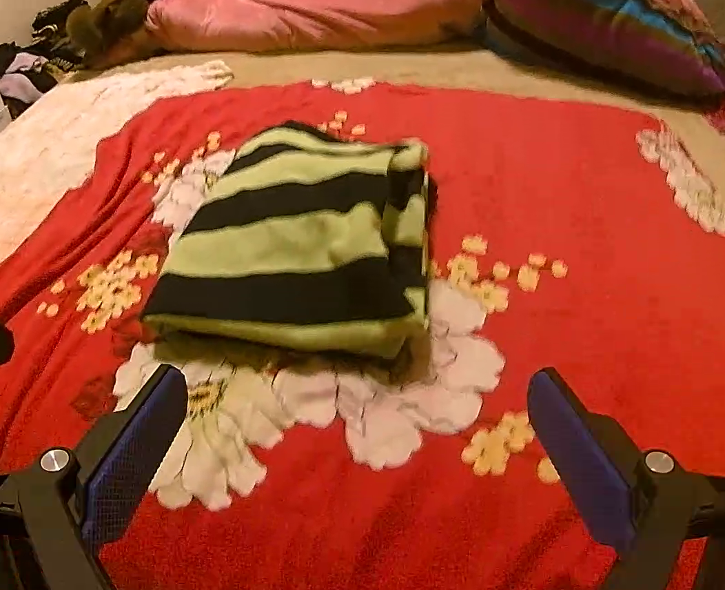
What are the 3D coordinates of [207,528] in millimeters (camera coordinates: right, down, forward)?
(-90, 140, 210)

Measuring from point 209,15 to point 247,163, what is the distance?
0.774 metres

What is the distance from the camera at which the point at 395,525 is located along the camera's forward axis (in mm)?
209

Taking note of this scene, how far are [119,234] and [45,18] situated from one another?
2.312m

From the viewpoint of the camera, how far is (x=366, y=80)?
0.596m

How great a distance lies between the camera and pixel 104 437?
79mm

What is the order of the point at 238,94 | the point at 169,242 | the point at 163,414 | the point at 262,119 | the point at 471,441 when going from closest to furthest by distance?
the point at 163,414
the point at 471,441
the point at 169,242
the point at 262,119
the point at 238,94

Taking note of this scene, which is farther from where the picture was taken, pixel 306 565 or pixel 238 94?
pixel 238 94

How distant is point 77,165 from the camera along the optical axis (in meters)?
0.534

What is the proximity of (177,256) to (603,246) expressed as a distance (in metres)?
0.375

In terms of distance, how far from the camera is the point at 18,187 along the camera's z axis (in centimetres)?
51.2

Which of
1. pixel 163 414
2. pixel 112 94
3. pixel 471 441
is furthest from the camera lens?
pixel 112 94

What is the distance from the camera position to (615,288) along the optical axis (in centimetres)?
31.3

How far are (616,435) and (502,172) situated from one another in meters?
0.404

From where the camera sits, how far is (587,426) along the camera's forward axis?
0.084 meters

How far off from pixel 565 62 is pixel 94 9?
1231 millimetres

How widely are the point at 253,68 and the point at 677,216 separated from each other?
0.801 metres

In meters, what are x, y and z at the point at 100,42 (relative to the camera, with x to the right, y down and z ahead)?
(-0.758, -0.704, 0.880)

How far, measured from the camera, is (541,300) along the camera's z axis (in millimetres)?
312

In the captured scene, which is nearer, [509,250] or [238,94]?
[509,250]

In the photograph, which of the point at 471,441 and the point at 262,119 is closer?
the point at 471,441

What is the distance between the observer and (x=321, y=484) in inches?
8.95

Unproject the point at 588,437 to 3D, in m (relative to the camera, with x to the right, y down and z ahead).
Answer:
(0.050, 0.033, 0.081)
